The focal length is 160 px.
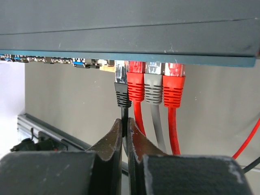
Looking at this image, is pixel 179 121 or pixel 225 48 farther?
pixel 179 121

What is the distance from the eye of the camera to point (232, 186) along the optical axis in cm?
3.0

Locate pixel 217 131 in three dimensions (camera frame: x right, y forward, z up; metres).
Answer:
(0.194, 0.349, -0.071)

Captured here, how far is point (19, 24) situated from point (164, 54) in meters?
0.153

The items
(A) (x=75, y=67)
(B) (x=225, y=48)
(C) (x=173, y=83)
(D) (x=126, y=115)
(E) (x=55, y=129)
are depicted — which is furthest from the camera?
(E) (x=55, y=129)

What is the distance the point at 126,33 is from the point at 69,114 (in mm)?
562

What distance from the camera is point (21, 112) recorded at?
33.05 inches

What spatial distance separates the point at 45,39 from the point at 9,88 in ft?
2.664

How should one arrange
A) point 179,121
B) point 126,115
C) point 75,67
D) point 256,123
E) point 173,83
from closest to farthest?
1. point 173,83
2. point 126,115
3. point 256,123
4. point 179,121
5. point 75,67

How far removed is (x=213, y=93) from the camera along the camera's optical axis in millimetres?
345

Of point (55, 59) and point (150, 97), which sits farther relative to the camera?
point (55, 59)

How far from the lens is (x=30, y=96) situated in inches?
29.23

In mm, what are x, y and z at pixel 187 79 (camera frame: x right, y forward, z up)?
(133, 370, 46)

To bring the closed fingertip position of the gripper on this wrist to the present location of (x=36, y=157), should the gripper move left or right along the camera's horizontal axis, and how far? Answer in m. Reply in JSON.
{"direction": "left", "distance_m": 0.016}

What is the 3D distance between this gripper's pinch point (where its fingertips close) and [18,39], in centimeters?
13.8

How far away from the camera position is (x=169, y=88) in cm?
10.9

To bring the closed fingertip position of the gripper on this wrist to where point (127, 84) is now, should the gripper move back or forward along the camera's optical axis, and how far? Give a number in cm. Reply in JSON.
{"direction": "back", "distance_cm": 2.3}

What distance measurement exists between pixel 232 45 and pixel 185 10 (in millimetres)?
30

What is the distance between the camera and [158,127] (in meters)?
0.134

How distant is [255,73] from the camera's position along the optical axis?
30.3cm

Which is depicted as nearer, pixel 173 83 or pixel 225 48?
pixel 225 48

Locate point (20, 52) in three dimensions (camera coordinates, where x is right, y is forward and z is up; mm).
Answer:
(-114, 165, 49)

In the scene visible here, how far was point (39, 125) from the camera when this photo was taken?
726 mm

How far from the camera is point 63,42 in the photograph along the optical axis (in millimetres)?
132

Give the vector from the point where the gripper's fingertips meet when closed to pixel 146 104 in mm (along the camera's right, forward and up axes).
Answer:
(47, 282, 5)

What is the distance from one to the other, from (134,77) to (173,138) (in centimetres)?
5.6

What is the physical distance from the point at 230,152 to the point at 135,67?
0.340 m
